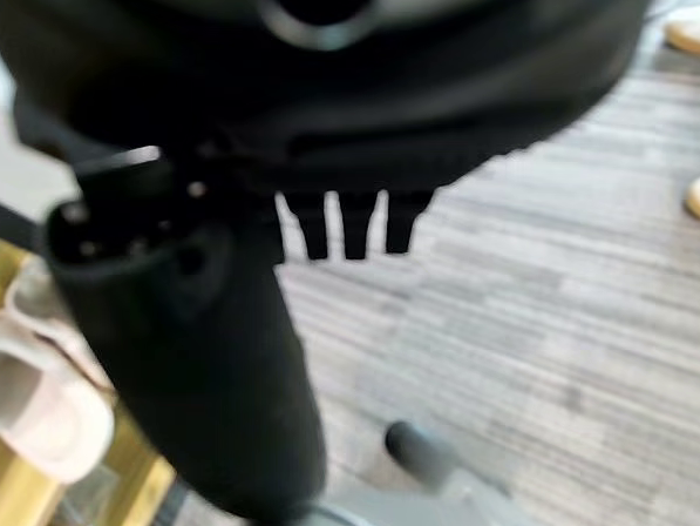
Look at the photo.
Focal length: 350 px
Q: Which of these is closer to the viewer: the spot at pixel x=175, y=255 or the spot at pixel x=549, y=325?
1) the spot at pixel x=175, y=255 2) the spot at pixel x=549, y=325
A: 1) the spot at pixel x=175, y=255
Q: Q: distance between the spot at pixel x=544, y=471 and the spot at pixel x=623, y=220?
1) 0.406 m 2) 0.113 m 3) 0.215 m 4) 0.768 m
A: 1) 0.406 m
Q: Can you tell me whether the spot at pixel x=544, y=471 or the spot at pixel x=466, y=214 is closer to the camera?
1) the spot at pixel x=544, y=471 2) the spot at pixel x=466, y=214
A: 1) the spot at pixel x=544, y=471
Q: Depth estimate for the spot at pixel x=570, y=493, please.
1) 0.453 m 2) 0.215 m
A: 1) 0.453 m
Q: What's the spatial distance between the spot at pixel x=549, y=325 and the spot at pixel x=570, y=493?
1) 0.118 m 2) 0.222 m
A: 2) 0.222 m
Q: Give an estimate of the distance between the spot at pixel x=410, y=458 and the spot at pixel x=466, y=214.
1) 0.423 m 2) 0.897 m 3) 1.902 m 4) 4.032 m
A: 1) 0.423 m
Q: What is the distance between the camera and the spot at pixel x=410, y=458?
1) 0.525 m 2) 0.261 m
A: 1) 0.525 m
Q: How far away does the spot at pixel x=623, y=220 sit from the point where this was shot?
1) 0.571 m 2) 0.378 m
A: 1) 0.571 m
